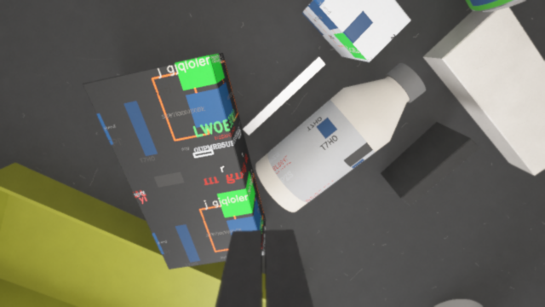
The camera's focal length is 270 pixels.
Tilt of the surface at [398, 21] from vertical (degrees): 90°
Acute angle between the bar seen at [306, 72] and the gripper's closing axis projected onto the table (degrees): 44°
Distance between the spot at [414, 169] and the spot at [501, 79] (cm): 9.5 centimeters
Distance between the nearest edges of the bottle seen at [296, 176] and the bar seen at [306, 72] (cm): 2.5 centimeters
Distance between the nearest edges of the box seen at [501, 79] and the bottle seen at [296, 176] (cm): 2.5 centimeters
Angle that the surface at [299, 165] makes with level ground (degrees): 27°
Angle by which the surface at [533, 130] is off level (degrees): 0°
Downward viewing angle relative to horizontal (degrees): 67°
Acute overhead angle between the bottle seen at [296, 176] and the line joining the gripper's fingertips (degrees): 43°
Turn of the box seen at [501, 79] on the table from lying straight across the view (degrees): 43°
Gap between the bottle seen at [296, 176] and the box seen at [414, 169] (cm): 4.1 centimeters
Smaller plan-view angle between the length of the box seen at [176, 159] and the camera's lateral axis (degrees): 78°
